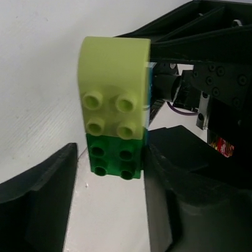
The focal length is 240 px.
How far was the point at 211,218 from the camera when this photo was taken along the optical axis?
0.05 m

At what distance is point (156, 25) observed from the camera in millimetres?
149

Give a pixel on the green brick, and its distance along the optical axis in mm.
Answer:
[114, 157], 137 mm

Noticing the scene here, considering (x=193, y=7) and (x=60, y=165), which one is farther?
(x=193, y=7)

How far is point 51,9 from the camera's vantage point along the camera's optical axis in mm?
325

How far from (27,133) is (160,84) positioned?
30.7cm

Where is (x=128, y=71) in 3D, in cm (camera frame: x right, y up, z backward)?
(0.1, 2.4, -10.8)

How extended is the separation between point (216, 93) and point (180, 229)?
0.13 meters

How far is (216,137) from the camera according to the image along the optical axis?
7.81 inches

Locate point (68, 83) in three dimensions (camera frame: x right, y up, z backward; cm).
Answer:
(-9.1, 6.8, -38.2)

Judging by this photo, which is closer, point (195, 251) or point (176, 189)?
point (195, 251)

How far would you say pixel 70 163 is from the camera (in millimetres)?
132

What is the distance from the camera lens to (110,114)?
12.0cm

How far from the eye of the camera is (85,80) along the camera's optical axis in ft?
0.37

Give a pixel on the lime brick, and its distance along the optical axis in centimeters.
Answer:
[113, 86], 11.1 centimeters

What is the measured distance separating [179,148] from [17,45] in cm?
24.6

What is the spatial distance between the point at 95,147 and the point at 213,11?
102mm

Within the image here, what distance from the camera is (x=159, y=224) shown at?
0.09 metres

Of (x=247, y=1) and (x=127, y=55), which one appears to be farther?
(x=247, y=1)
